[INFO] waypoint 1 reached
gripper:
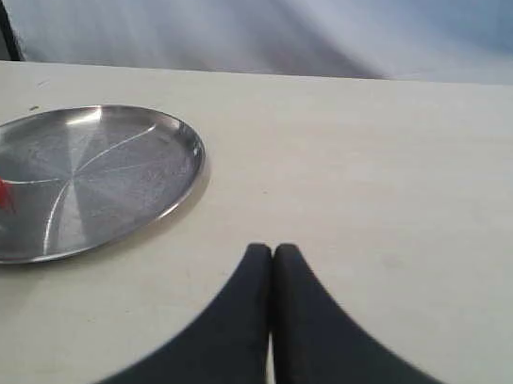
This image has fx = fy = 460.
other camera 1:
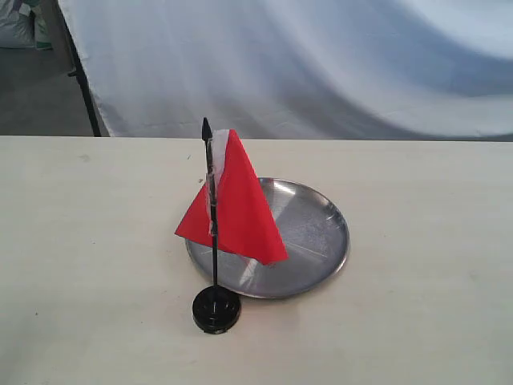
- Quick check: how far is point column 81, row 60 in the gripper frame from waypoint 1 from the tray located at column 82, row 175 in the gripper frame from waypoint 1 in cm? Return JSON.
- {"answer_cm": 85.8}
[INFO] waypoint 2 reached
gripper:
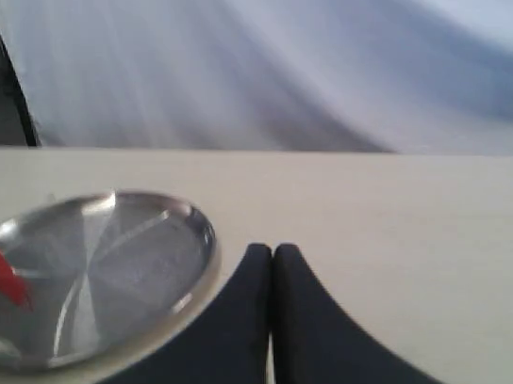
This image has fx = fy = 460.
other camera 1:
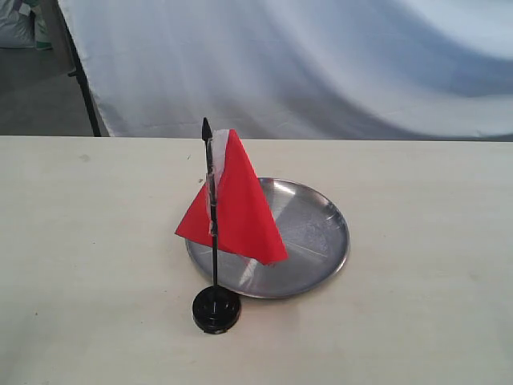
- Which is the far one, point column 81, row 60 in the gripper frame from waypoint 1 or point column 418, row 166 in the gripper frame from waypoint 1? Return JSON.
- {"answer": "point column 81, row 60 in the gripper frame from waypoint 1"}
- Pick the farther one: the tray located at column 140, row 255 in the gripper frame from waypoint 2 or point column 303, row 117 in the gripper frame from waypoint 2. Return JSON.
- {"answer": "point column 303, row 117 in the gripper frame from waypoint 2"}
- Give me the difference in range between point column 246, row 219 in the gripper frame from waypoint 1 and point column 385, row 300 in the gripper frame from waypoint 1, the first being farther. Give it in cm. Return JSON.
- {"answer_cm": 7.3}
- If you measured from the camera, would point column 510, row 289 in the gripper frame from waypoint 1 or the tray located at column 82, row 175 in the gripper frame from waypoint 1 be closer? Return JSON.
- {"answer": "point column 510, row 289 in the gripper frame from waypoint 1"}
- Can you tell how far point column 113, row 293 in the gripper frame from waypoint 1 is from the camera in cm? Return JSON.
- {"answer_cm": 34.7}
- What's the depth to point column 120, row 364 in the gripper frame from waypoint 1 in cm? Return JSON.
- {"answer_cm": 30.1}
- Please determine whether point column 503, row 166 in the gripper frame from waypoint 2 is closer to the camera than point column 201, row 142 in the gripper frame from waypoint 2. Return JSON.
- {"answer": true}
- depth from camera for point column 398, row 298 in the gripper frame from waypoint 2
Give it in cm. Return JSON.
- {"answer_cm": 42.2}
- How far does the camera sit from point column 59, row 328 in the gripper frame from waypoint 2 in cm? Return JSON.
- {"answer_cm": 41.2}
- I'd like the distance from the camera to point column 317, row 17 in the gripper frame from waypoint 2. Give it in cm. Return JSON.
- {"answer_cm": 102.5}
